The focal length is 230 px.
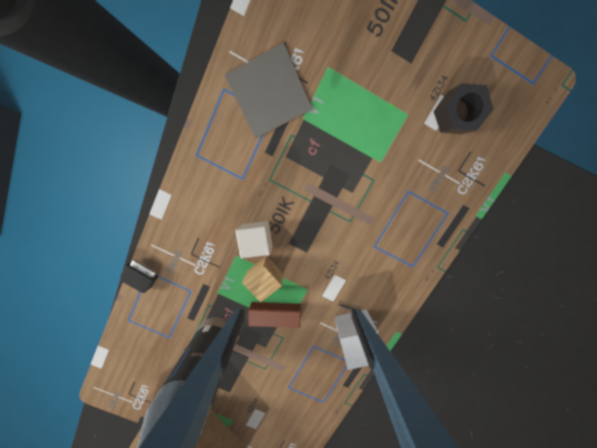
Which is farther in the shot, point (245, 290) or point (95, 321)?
point (95, 321)

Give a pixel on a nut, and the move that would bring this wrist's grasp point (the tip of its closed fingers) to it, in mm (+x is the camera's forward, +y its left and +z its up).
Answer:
[474,106], offset (74, -168, 167)

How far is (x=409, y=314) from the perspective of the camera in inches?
10.90

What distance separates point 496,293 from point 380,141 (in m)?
0.23

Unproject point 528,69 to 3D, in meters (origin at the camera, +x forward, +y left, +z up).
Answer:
(0.223, -0.221, 0.148)

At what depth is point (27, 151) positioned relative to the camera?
1.01 meters

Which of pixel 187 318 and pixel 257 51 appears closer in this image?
pixel 257 51

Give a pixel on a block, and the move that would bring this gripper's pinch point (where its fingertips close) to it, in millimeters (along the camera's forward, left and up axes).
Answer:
(254, 239), offset (80, 43, 41)

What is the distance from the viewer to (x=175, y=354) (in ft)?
0.94

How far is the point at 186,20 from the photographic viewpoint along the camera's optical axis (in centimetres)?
91.0

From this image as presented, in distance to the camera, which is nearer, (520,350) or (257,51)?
(257,51)

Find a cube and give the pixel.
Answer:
(263, 279)

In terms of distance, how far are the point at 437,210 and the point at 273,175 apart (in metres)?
0.18

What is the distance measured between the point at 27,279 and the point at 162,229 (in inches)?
58.81

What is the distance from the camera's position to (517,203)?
0.827 feet

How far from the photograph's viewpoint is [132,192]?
3.443ft

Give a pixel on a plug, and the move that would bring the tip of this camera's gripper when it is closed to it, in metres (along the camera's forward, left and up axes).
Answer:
(139,275), offset (0.104, 0.171, 0.000)

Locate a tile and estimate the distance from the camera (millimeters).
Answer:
[269,91], 222 millimeters

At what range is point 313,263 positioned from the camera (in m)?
0.26

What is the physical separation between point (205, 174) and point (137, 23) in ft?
3.71

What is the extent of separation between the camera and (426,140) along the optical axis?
9.27 inches

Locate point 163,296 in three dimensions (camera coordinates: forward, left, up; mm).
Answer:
(269, 157, -84)
